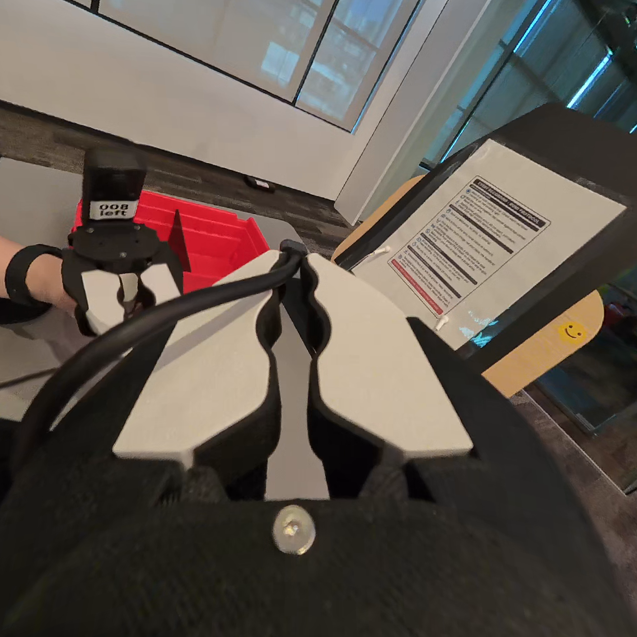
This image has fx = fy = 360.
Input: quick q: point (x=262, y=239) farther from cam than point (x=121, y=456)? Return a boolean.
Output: True
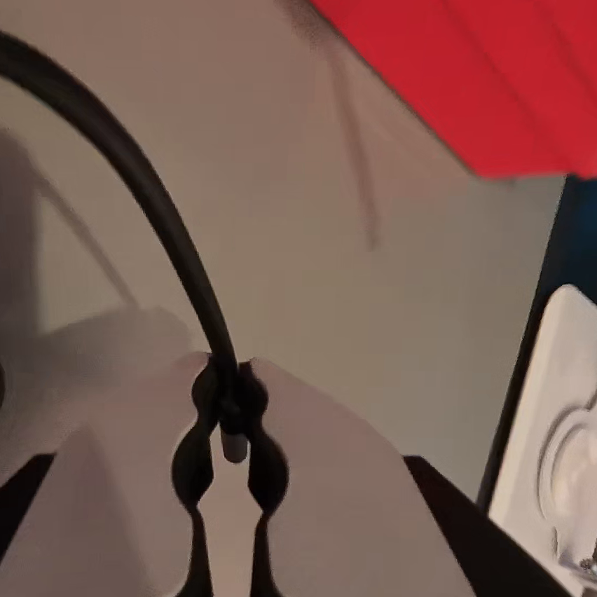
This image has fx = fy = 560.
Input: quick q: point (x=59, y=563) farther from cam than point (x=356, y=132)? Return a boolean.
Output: False
